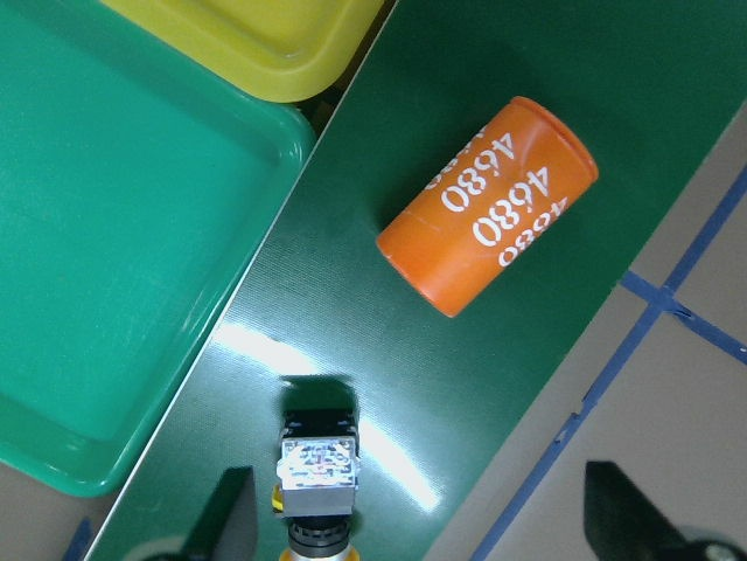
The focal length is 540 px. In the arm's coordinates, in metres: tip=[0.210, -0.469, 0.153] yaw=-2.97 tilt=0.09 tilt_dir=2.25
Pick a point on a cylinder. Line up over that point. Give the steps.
Cylinder: pixel (525, 168)
Spot straight below the gripper: (391, 364)
Error right in the image ≈ 0.048 m
Error up in the image ≈ 0.088 m
Image right, in the arm's axes = (cos(yaw), sin(yaw)) = (cos(-2.97), sin(-2.97)) = (-0.985, -0.171)
Image up, in the arm's axes = (-sin(yaw), cos(yaw)) = (0.171, -0.985)
Move = error right · image right + error up · image up = 0.048 · (-0.985, -0.171) + 0.088 · (0.171, -0.985) = (-0.032, -0.095) m
Goal = tip + move = (0.210, -0.469) + (-0.032, -0.095) = (0.178, -0.564) m
Length of the move = √((-0.032)² + (-0.095)²) = 0.100 m
Lined up before the move (within 0.02 m)? 0.100 ≥ 0.02, so no
